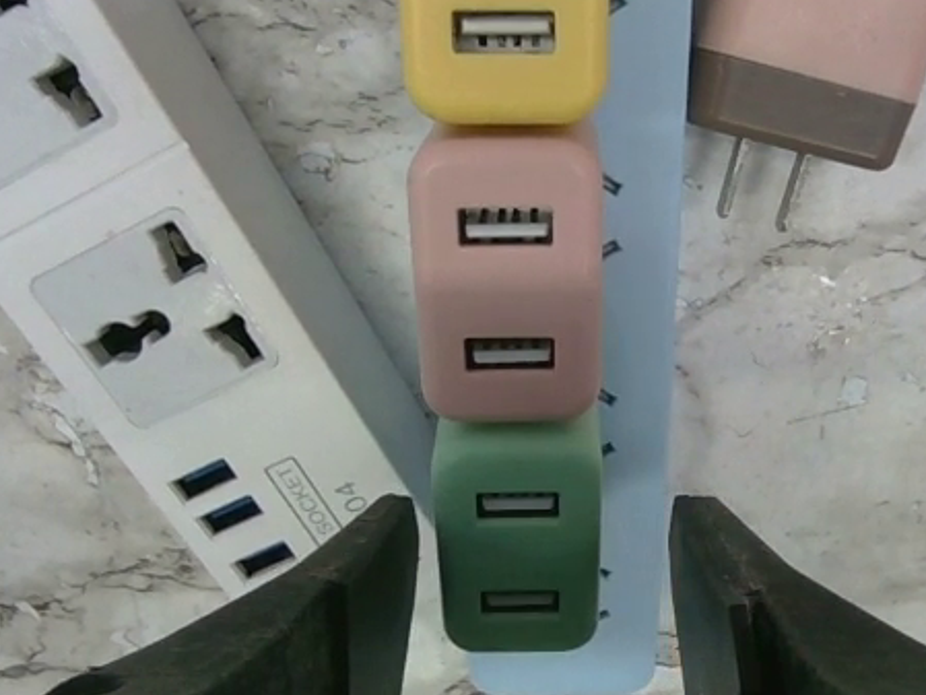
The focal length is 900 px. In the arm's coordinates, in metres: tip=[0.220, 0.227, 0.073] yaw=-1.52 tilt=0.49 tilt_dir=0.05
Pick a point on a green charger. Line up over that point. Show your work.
Green charger: at (516, 555)
Where the gripper would land: (547, 514)
Gap right in the picture ~ -0.004 m
Gap up in the picture ~ -0.001 m
Picture right, in the arm's axes = (cos(yaw), sin(yaw)) = (cos(-1.52), sin(-1.52)) = (0.051, -0.999)
Picture up, in the arm's axes = (-sin(yaw), cos(yaw)) = (0.999, 0.051)
Move = gap right * picture right + gap up * picture up = -0.004 * (0.051, -0.999) + (-0.001) * (0.999, 0.051) = (-0.001, 0.004) m
Goal = tip + move = (0.220, 0.227) + (-0.001, 0.004) = (0.219, 0.231) m
Distance to move = sqrt((-0.001)**2 + 0.004**2) = 0.004 m
Lined up before moving (within 0.02 m)? 0.004 < 0.02, so yes
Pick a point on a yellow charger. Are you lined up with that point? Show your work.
Yellow charger: at (502, 5)
Where the gripper would land: (547, 514)
Gap right in the picture ~ -0.003 m
Gap up in the picture ~ 0.077 m
Picture right, in the arm's axes = (cos(yaw), sin(yaw)) = (cos(-1.52), sin(-1.52)) = (0.051, -0.999)
Picture up, in the arm's axes = (-sin(yaw), cos(yaw)) = (0.999, 0.051)
Move = gap right * picture right + gap up * picture up = -0.003 * (0.051, -0.999) + 0.077 * (0.999, 0.051) = (0.077, 0.007) m
Goal = tip + move = (0.220, 0.227) + (0.077, 0.007) = (0.297, 0.234) m
Distance to move = sqrt(0.077**2 + 0.007**2) = 0.077 m
Lined up (within 0.02 m)? 0.077 >= 0.02, so no
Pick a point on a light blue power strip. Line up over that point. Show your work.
Light blue power strip: at (646, 316)
Where the gripper would land: (547, 514)
Gap right in the picture ~ 0.018 m
Gap up in the picture ~ 0.024 m
Picture right, in the arm's axes = (cos(yaw), sin(yaw)) = (cos(-1.52), sin(-1.52)) = (0.051, -0.999)
Picture up, in the arm's axes = (-sin(yaw), cos(yaw)) = (0.999, 0.051)
Move = gap right * picture right + gap up * picture up = 0.018 * (0.051, -0.999) + 0.024 * (0.999, 0.051) = (0.025, -0.017) m
Goal = tip + move = (0.220, 0.227) + (0.025, -0.017) = (0.245, 0.210) m
Distance to move = sqrt(0.025**2 + (-0.017)**2) = 0.030 m
Lined up before moving (within 0.02 m)? 0.030 >= 0.02, so no
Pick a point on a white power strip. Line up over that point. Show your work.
White power strip: at (79, 215)
Where the gripper would land: (547, 514)
Gap right in the picture ~ -0.083 m
Gap up in the picture ~ 0.045 m
Picture right, in the arm's axes = (cos(yaw), sin(yaw)) = (cos(-1.52), sin(-1.52)) = (0.051, -0.999)
Picture up, in the arm's axes = (-sin(yaw), cos(yaw)) = (0.999, 0.051)
Move = gap right * picture right + gap up * picture up = -0.083 * (0.051, -0.999) + 0.045 * (0.999, 0.051) = (0.041, 0.085) m
Goal = tip + move = (0.220, 0.227) + (0.041, 0.085) = (0.261, 0.312) m
Distance to move = sqrt(0.041**2 + 0.085**2) = 0.094 m
Lined up before moving (within 0.02 m)? 0.094 >= 0.02, so no
